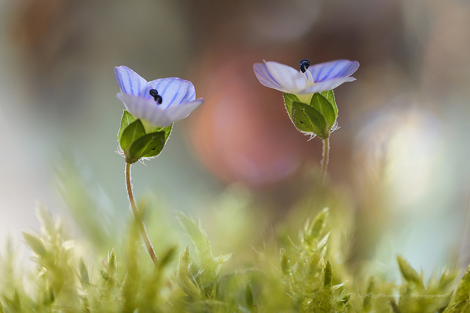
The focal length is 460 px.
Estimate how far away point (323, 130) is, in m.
0.051
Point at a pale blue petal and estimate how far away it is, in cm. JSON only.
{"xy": [145, 109], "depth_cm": 4.3}
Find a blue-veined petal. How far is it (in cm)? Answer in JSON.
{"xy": [326, 85], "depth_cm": 4.5}
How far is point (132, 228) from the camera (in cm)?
4.3
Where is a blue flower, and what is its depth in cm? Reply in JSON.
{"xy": [305, 76], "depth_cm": 5.0}
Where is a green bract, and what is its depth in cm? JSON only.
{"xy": [313, 113], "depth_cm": 4.9}
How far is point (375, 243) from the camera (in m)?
0.070
